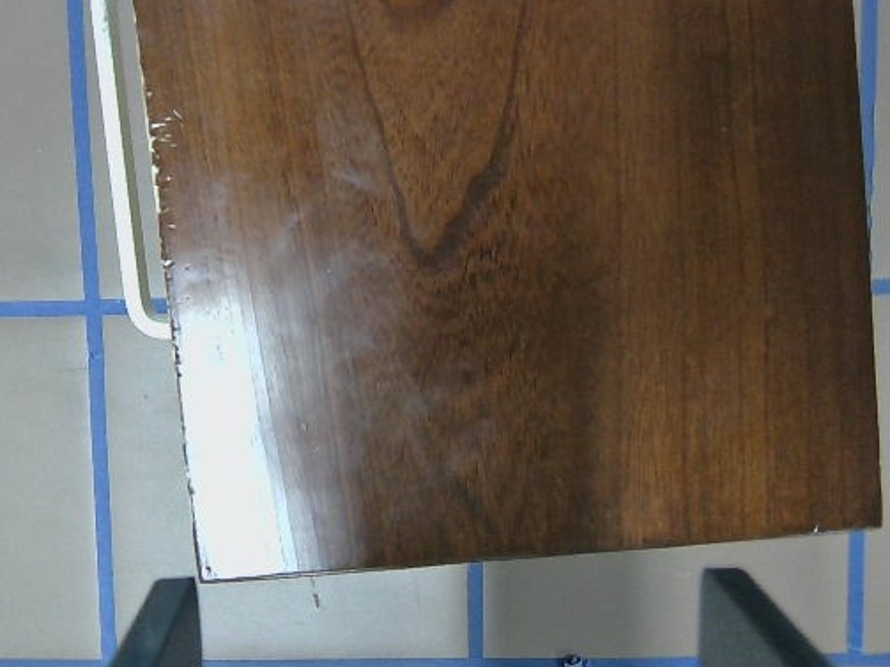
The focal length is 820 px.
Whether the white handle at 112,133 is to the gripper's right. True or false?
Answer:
false
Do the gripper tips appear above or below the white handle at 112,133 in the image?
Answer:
below
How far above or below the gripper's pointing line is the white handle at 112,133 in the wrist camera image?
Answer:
10.9 centimeters up
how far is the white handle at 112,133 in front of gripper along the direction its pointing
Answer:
approx. 24.6 centimeters
